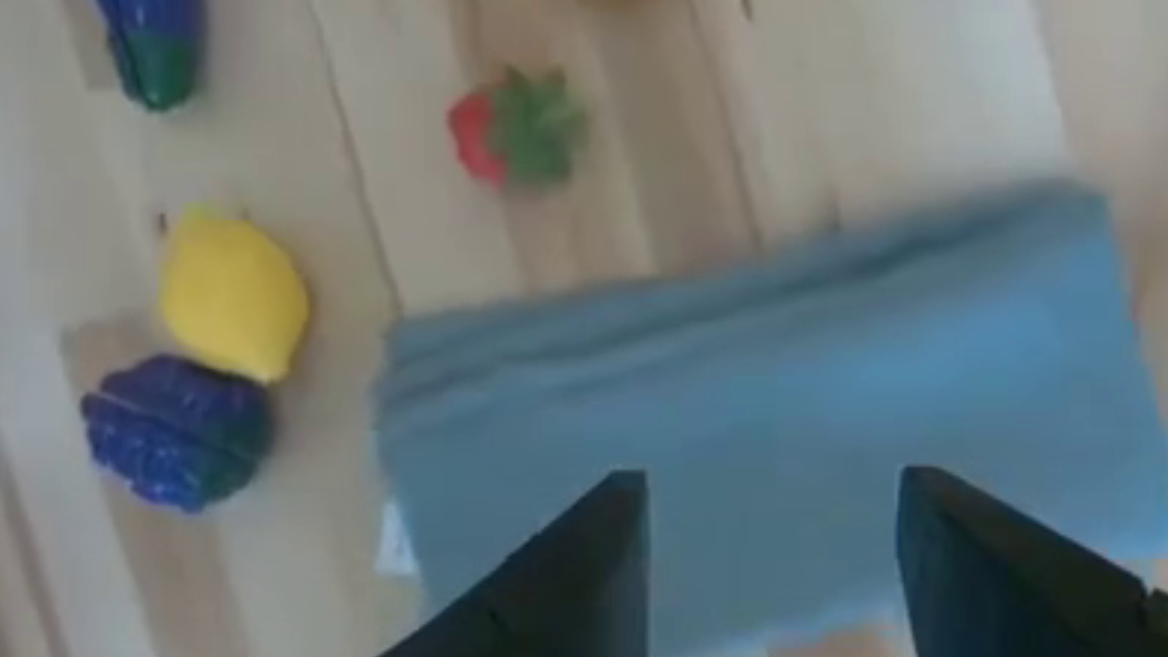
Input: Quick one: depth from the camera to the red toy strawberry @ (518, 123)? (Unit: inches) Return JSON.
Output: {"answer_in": 11.3}
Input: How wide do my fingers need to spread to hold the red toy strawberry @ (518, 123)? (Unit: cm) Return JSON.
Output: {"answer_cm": 4.2}
